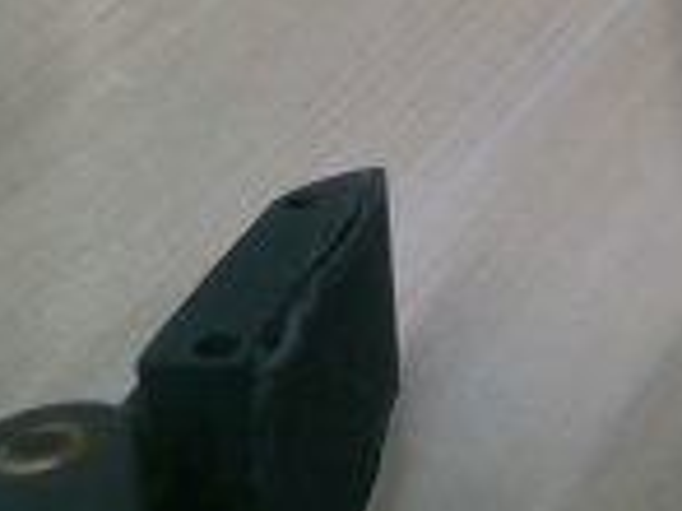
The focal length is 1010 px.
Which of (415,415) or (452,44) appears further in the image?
(452,44)

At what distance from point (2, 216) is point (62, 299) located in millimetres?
14

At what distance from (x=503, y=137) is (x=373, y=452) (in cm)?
5.3

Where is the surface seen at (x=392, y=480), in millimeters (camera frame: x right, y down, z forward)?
(6, 24, 113)

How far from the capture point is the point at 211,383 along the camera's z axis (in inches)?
2.72

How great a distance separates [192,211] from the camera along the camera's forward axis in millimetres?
130

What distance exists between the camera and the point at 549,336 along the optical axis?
0.12 meters

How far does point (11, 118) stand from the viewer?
0.454 ft

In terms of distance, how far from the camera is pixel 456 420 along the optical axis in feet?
0.38

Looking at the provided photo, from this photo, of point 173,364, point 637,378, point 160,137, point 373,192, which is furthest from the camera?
point 160,137

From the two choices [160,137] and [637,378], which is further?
[160,137]

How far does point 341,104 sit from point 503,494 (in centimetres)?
5.5

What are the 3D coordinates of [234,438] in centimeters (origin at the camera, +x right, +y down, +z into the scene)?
(-0.6, 1.2, 7.0)

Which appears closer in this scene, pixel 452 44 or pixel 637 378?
pixel 637 378

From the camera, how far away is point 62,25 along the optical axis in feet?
0.48

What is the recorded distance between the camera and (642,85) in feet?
0.44

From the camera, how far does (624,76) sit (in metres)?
0.14

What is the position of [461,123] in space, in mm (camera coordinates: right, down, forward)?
(16, -18, 134)

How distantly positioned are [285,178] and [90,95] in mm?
28

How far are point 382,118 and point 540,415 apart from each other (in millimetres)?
45

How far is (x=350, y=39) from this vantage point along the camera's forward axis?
14.1cm

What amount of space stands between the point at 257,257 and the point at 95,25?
0.244 feet

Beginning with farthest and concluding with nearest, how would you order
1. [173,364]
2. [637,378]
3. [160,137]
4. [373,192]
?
[160,137] → [637,378] → [373,192] → [173,364]
